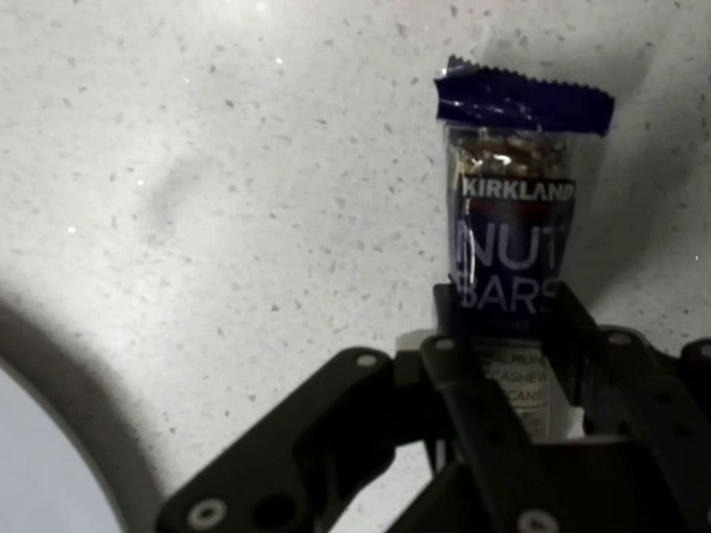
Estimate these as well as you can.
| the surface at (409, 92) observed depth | 166 mm. |
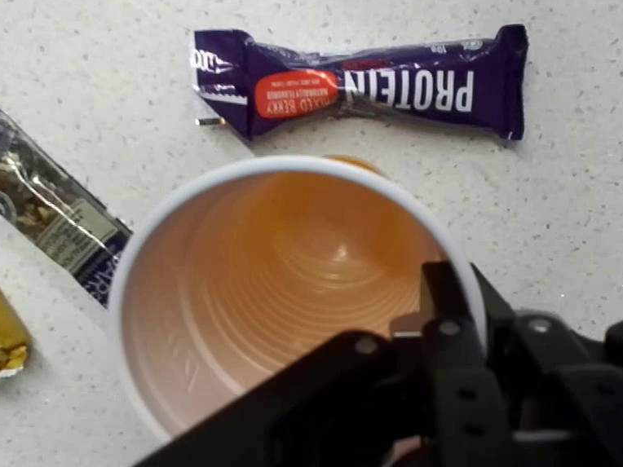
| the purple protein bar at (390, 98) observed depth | 250 mm. |
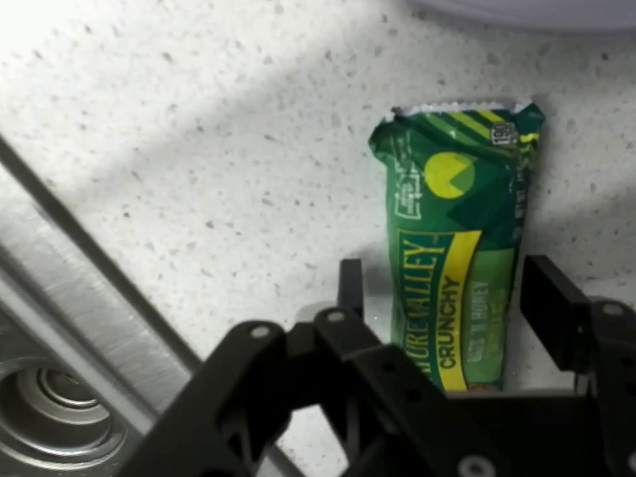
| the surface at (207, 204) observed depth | 165 mm. |
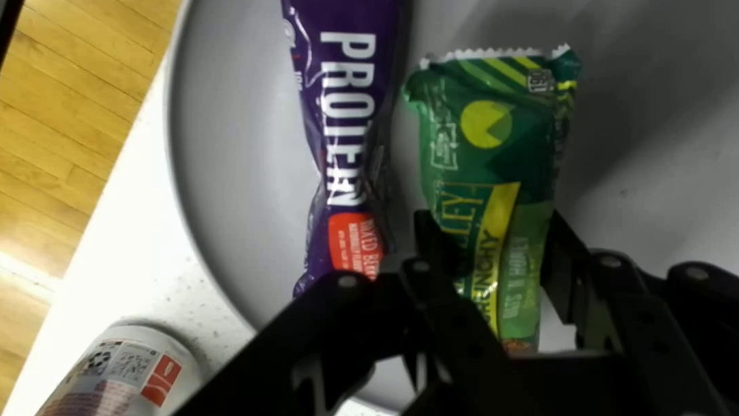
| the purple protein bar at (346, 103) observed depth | 158 mm. |
